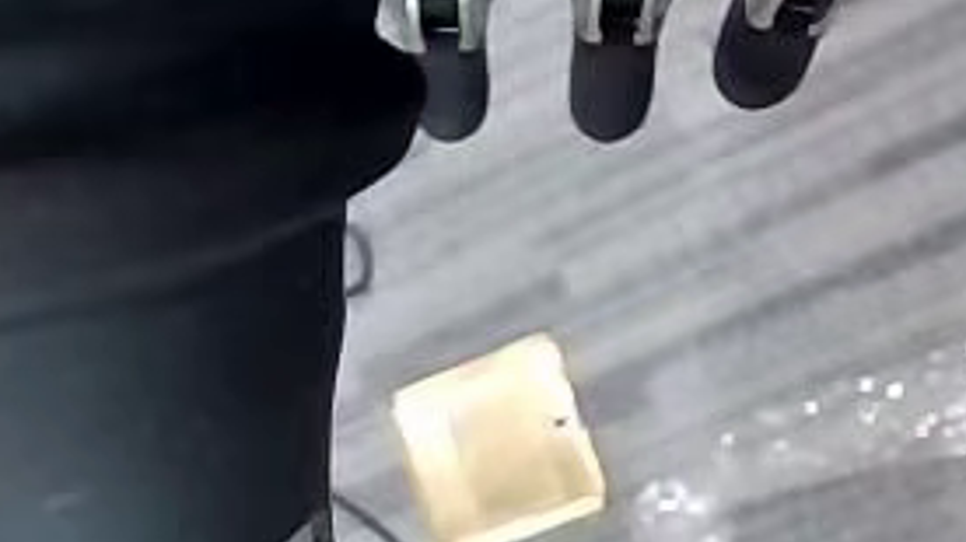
Determine whether the brass floor plate is wider than 200 mm.
nope

For this image, determine the depth of the brass floor plate.
643 mm

